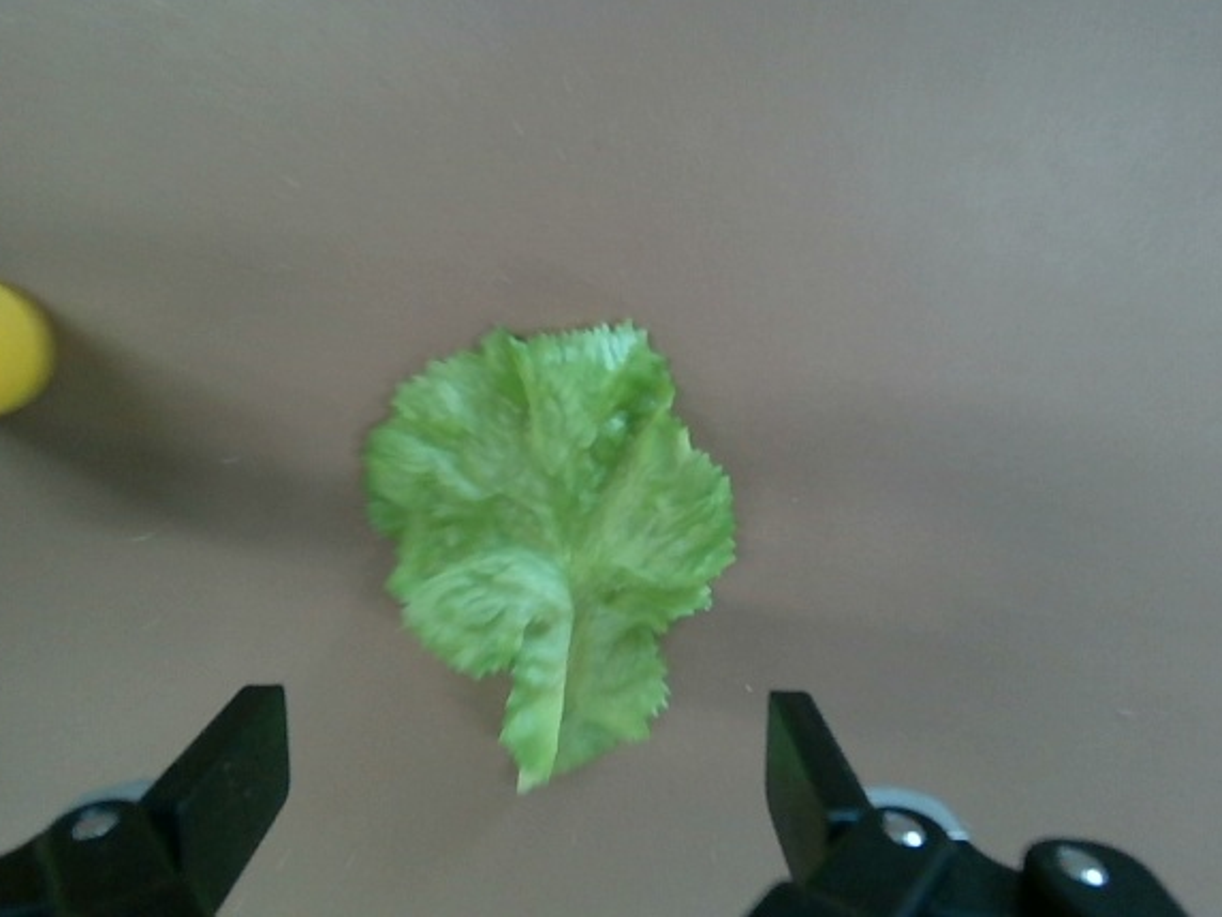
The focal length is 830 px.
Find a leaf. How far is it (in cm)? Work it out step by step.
Position in the image: (552, 535)
Endpoints: (459, 354), (657, 718)
Apparent size = sqrt((657 - 459)^2 + (718 - 354)^2) = 414 px
Actual size ≈ 14.7 cm
Depth = focal length * actual size / apparent size = 830 * 14.7 / 414 = 29.5 cm
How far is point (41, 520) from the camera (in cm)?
28.1
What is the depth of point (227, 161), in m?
0.254
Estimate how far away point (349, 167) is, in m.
0.256
